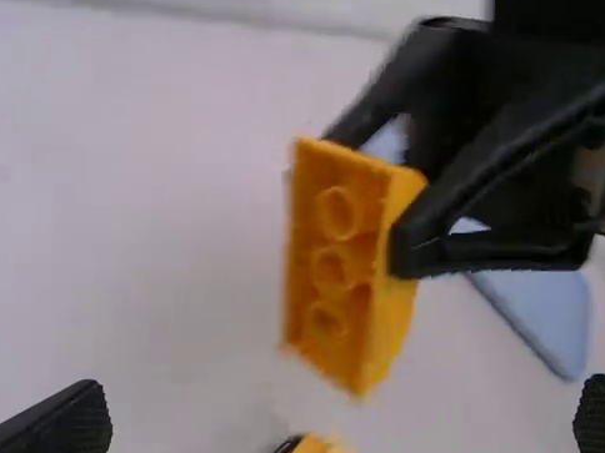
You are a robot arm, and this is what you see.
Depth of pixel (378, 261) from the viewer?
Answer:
roughly 0.109 metres
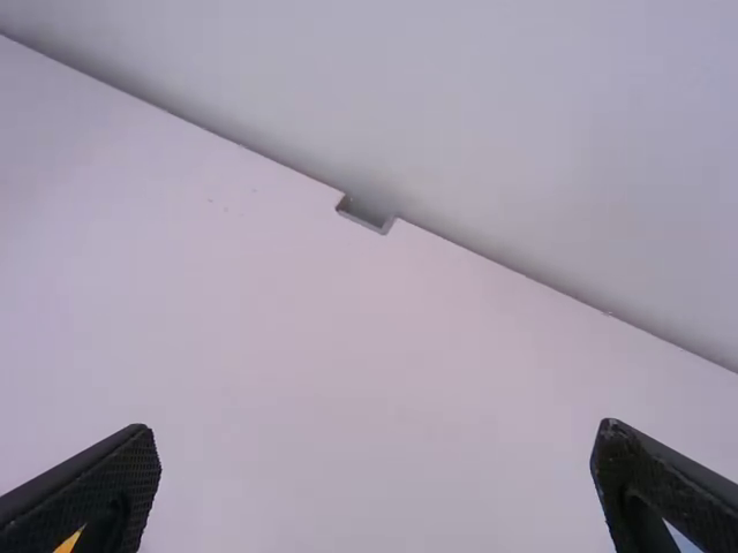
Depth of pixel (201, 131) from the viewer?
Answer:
roughly 0.548 metres
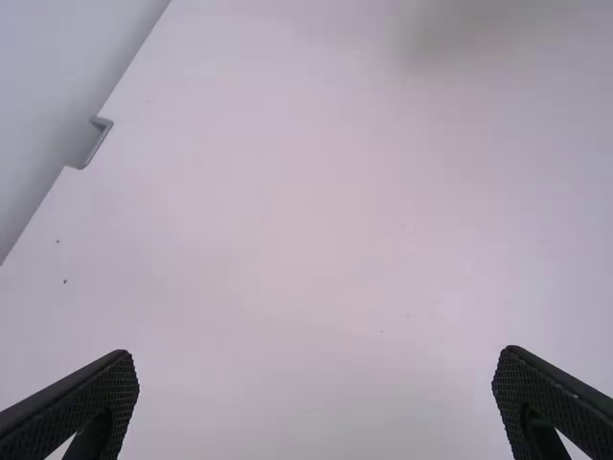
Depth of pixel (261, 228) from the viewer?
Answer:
roughly 0.327 metres
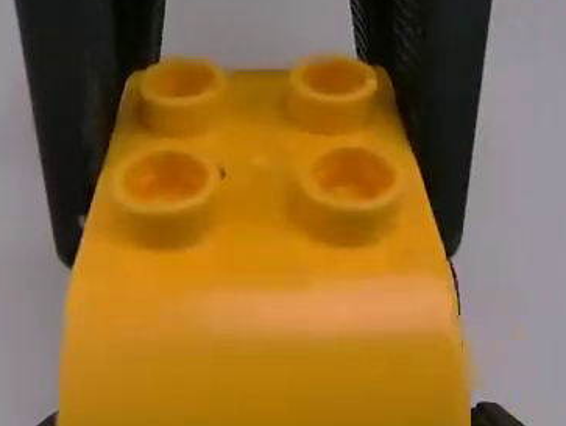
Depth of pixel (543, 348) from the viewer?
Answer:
roughly 0.122 metres
